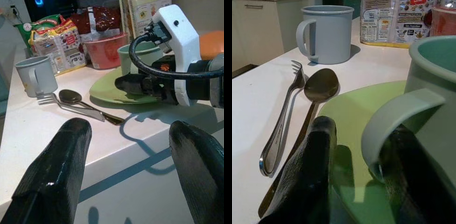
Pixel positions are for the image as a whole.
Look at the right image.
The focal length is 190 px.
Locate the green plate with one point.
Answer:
[355, 122]

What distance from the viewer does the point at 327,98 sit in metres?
0.213

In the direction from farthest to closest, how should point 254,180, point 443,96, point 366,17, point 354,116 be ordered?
point 366,17, point 354,116, point 254,180, point 443,96

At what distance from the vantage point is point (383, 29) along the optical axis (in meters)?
0.378

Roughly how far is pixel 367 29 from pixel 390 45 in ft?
0.187

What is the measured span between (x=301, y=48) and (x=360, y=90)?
127 millimetres

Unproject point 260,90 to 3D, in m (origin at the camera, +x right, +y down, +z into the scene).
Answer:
(-0.105, -0.027, 0.237)

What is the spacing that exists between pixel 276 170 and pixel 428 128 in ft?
0.349

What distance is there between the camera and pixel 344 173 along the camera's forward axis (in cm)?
12.0

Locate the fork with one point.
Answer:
(280, 131)

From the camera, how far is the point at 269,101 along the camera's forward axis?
21.5cm

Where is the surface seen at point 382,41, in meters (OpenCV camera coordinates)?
(0.080, -0.145, 0.392)

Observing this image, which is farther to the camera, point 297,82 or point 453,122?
point 297,82

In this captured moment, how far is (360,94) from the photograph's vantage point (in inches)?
7.93

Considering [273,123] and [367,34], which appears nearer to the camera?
[273,123]

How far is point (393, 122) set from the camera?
8.6cm

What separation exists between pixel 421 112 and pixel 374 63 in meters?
0.239

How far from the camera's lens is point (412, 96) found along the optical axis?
3.68 inches

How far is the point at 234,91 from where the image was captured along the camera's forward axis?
0.774 ft
